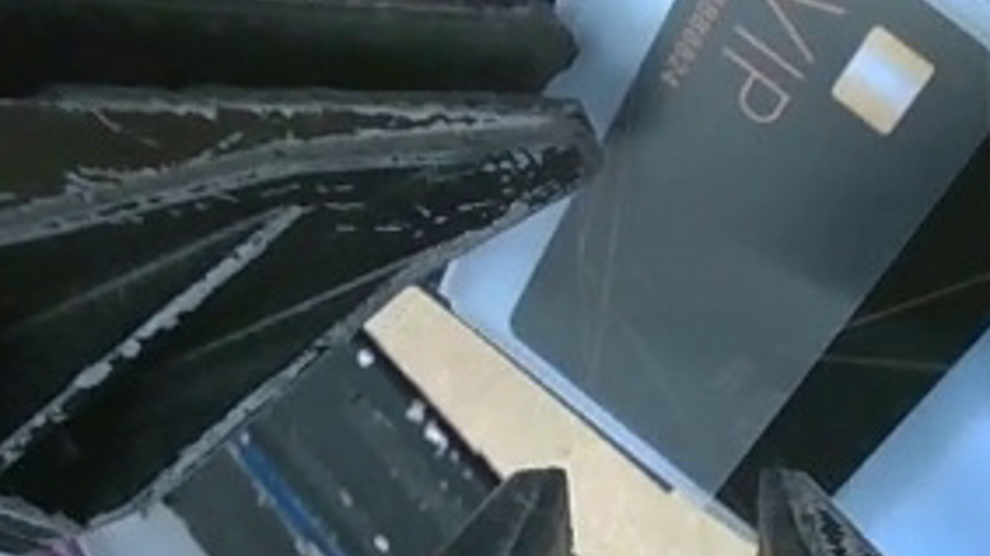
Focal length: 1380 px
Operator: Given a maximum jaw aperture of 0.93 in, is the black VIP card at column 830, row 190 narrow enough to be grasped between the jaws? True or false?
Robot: False
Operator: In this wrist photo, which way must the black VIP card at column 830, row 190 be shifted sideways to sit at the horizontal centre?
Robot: Left
